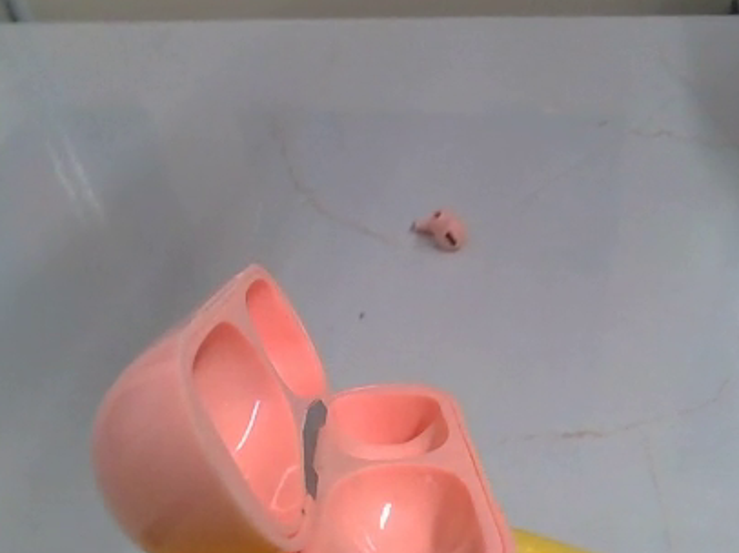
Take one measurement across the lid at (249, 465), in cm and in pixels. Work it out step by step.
Physical span ~ 2.2 cm
Edges: (151, 346), (306, 534)
Span in pixels = sqrt((306 - 151)**2 + (534 - 346)**2) = 244 px
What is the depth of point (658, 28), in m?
0.554
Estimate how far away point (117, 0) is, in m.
0.722
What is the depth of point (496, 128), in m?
0.462
